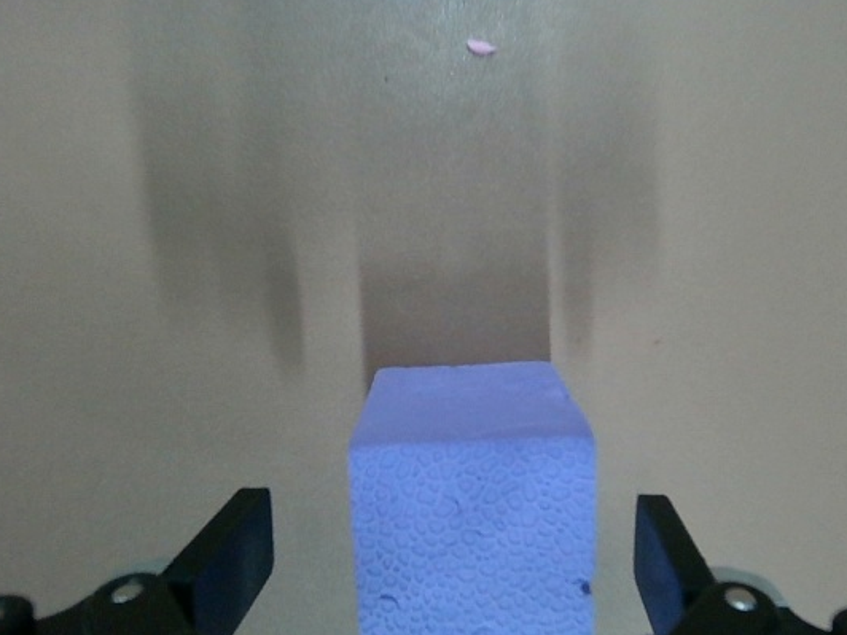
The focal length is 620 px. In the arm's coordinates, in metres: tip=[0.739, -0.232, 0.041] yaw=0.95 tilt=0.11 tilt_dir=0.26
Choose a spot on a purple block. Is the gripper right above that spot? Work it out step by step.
Purple block: pixel (473, 459)
Spot straight below the gripper: (455, 525)
Error right in the picture: about 0.005 m
Error up in the picture: about 0.026 m
Picture right, in the arm's axes = (cos(yaw), sin(yaw)) = (cos(0.95), sin(0.95)) = (0.582, 0.813)
Picture up, in the arm's axes = (-sin(yaw), cos(yaw)) = (-0.813, 0.582)
Move = error right * picture right + error up * picture up = 0.005 * (0.582, 0.813) + 0.026 * (-0.813, 0.582) = (-0.018, 0.019) m
New position = tip + move = (0.739, -0.232) + (-0.018, 0.019) = (0.721, -0.213) m
Distance to move = sqrt((-0.018)^2 + 0.019^2) = 0.026 m
Lined up (within 0.02 m)? 0.026 >= 0.02, so no
